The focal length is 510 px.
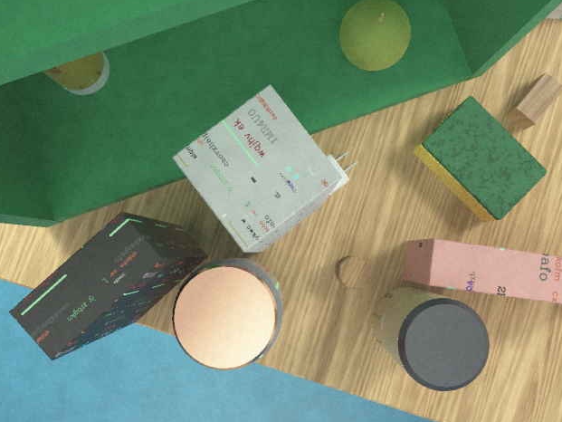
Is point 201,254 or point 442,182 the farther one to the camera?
point 442,182

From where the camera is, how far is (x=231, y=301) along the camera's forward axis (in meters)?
0.38

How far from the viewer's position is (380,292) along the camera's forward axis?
483mm

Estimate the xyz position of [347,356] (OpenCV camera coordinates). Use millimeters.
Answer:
(63, 137, 479)

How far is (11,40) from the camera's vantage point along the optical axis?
18.9 cm

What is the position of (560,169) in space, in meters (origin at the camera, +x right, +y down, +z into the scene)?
(0.271, -0.040, 0.490)

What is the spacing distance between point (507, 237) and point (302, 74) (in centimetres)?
24.9

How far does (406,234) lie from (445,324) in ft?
0.46

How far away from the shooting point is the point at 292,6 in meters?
0.49

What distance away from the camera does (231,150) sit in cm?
29.2

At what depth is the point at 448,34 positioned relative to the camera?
0.49 m

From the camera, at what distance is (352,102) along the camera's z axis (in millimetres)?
482

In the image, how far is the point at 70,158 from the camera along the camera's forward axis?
0.48 m

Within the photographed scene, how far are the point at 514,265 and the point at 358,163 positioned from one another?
0.561ft

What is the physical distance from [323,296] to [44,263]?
26.4cm
